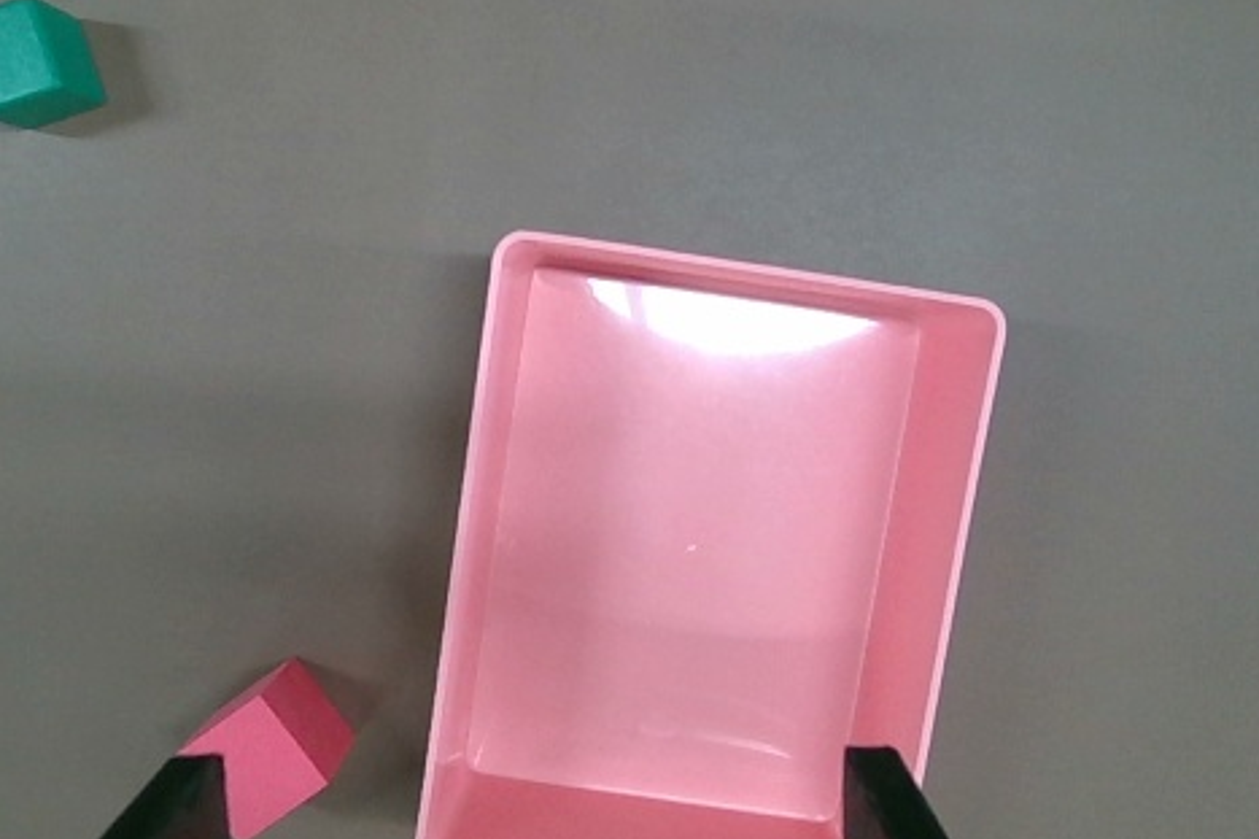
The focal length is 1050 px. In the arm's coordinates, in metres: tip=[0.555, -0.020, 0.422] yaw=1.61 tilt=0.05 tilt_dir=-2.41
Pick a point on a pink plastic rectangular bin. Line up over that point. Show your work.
Pink plastic rectangular bin: pixel (726, 451)
Where the gripper would land: (605, 438)
Gap right in the image ≈ 0.067 m
Gap up in the image ≈ -0.009 m
Image right, in the arm's axes = (cos(yaw), sin(yaw)) = (cos(1.61), sin(1.61)) = (-0.039, 0.999)
Image up, in the arm's axes = (-sin(yaw), cos(yaw)) = (-0.999, -0.039)
Move = gap right · image right + gap up · image up = 0.067 · (-0.039, 0.999) + (-0.009) · (-0.999, -0.039) = (0.006, 0.067) m
Goal = tip + move = (0.555, -0.020) + (0.006, 0.067) = (0.561, 0.047) m
Distance to move = √(0.006² + 0.067²) = 0.067 m
Lined up before moving (within 0.02 m)? 0.067 ≥ 0.02, so no
